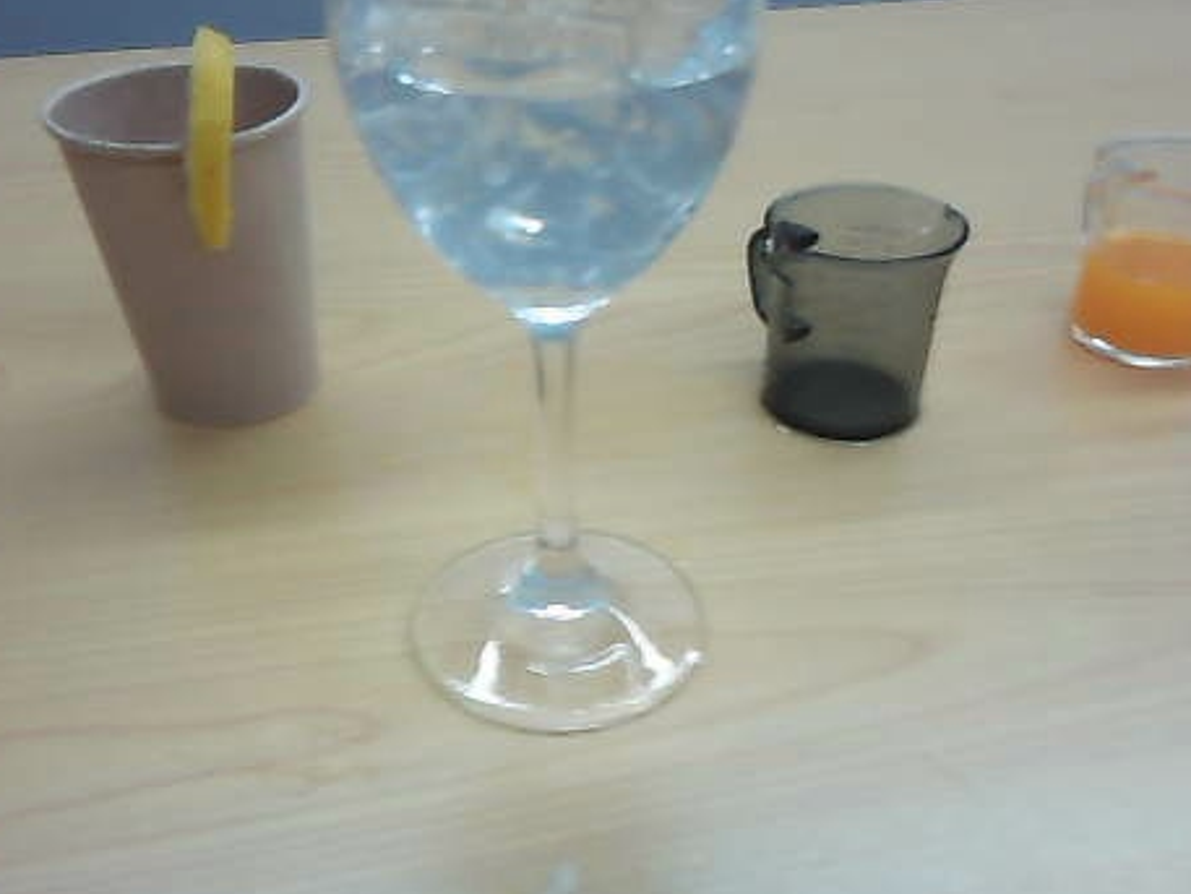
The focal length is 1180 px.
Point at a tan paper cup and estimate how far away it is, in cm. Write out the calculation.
Position in the image: (220, 316)
Edge pixels: (173, 65), (187, 419)
Span in the image = √((187 - 173)² + (419 - 65)²) = 354 px
Physical span ≈ 10.9 cm
Depth = focal length · physical span / span in the image = 1180 · 10.9 / 354 = 36.3 cm
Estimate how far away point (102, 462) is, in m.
0.361
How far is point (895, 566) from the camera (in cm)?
31.9
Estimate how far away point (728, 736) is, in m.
0.271
